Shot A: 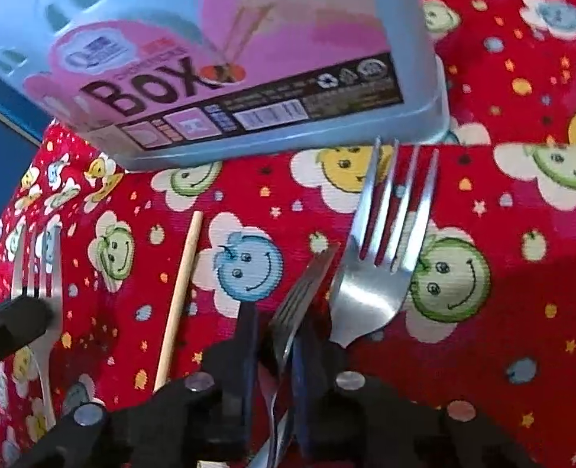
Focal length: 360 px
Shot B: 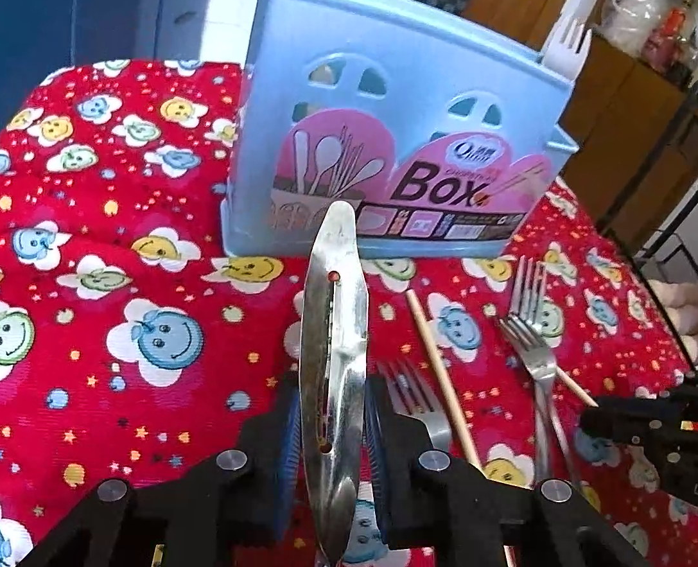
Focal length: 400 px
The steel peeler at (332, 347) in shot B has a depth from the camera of 106 mm.
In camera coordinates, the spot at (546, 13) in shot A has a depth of 127 mm.
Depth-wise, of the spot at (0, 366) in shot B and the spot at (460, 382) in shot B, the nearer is the spot at (0, 366) in shot B.
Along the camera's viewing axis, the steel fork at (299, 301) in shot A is 115 mm out.
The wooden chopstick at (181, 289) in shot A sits 142 mm from the camera.
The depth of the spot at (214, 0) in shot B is 1049 mm.
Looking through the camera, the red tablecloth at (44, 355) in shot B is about 123 mm away.
